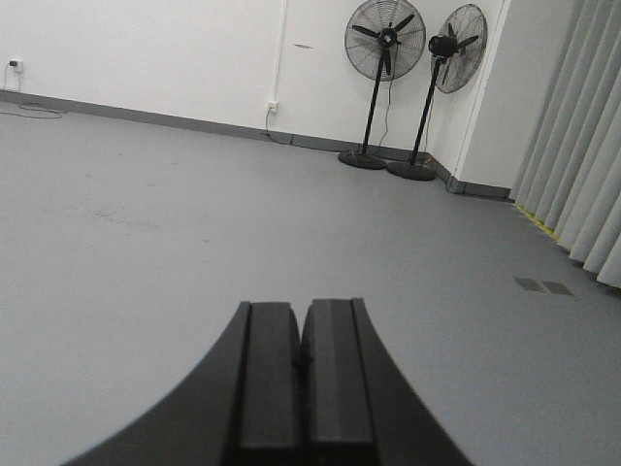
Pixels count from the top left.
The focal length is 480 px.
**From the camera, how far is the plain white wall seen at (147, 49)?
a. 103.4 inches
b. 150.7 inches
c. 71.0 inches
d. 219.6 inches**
b. 150.7 inches

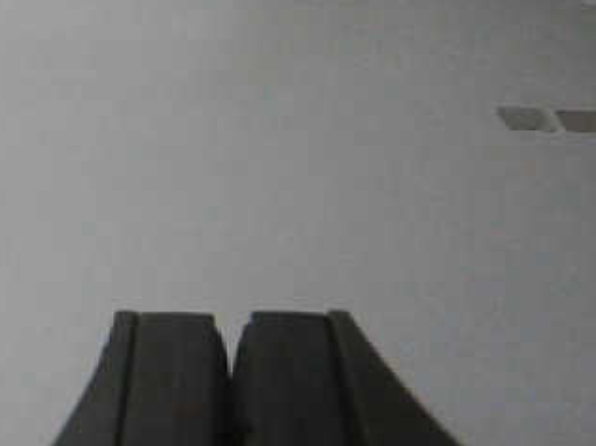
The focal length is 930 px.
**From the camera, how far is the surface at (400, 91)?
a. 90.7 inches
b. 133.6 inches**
a. 90.7 inches

